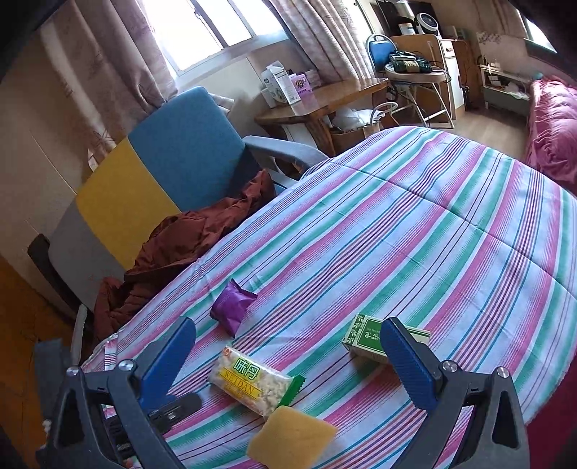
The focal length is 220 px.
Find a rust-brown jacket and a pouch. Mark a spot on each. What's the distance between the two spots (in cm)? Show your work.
Rust-brown jacket: pixel (188, 238), depth ~ 49.0 cm
Pouch: pixel (233, 307), depth ~ 26.3 cm
Gap in the image plane ~ 19.5 cm
Depth gap = 49.0 - 26.3 = 22.7 cm
Straight-line distance = sqrt(gap in the image plane**2 + depth gap**2) = sqrt(19.5**2 + 22.7**2) = 29.9 cm
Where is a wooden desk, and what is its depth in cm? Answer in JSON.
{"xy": [325, 97], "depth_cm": 75.8}
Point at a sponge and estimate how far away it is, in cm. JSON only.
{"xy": [292, 438], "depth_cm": 12.4}
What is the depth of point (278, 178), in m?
0.920
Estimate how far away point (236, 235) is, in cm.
39.6
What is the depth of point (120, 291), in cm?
49.7
